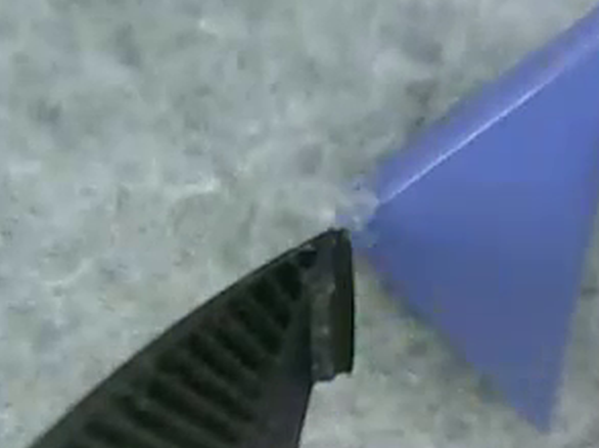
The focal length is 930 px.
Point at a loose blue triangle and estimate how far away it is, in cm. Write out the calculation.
Pixel: (508, 209)
Opposite edges: (382, 162), (596, 210)
Apparent size = √((596 − 382)² + (210 − 162)²) = 219 px
Physical size ≈ 2.9 cm
Distance from the camera = focal length × physical size / apparent size = 930 × 2.9 / 219 = 12.3 cm
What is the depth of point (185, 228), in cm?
13.4
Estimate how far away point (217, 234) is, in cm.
13.5
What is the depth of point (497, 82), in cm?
12.5
